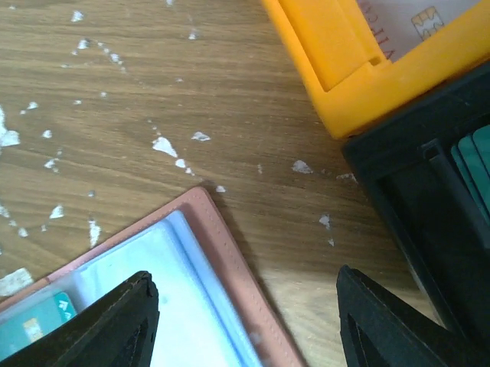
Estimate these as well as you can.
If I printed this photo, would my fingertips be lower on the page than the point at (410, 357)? No.
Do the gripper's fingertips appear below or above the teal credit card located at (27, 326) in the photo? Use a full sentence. The gripper's fingertips appear above the teal credit card located at (27, 326) in the photo.
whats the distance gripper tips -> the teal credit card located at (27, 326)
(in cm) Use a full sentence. The straight-line distance between the gripper tips and the teal credit card located at (27, 326) is 13.1 cm.
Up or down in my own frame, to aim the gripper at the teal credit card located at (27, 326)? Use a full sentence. In the end effector's frame, the vertical direction toward the teal credit card located at (27, 326) is down.
